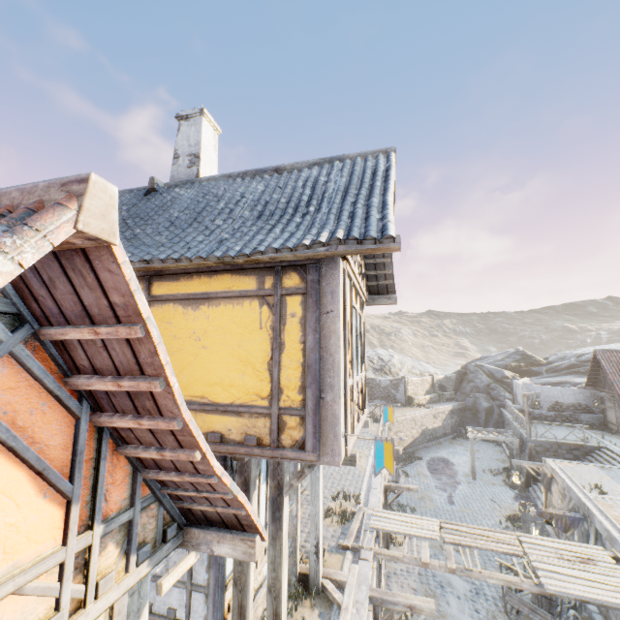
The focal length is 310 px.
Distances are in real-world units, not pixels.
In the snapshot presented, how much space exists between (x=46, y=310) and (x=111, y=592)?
251cm

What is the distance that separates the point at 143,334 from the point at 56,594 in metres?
2.11

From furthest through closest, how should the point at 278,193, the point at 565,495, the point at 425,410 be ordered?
the point at 425,410, the point at 565,495, the point at 278,193

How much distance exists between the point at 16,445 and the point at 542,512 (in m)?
15.8

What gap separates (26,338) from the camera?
2174 mm

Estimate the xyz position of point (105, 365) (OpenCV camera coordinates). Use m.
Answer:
(-1.51, 0.41, 2.29)

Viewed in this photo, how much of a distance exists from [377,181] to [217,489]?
553 cm

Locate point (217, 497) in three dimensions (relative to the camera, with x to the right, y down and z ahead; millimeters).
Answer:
(-964, 1952, 3229)

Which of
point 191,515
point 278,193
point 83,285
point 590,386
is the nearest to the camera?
point 83,285

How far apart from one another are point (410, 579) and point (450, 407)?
24.9 meters

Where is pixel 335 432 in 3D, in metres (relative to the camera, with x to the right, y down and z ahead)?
(0.37, 1.75, 4.42)

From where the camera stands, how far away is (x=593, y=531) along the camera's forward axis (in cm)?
1106

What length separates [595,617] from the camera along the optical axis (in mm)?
10094

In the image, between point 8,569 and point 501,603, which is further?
point 501,603

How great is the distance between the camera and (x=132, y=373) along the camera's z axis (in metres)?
2.27

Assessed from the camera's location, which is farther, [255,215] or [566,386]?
[566,386]

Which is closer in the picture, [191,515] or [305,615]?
[191,515]

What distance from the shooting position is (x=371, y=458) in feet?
54.6

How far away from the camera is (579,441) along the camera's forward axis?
19844mm

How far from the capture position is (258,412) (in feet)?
15.3

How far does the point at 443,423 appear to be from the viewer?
3297 centimetres

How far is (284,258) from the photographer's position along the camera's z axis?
4.67 metres

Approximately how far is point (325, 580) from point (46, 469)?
767 cm
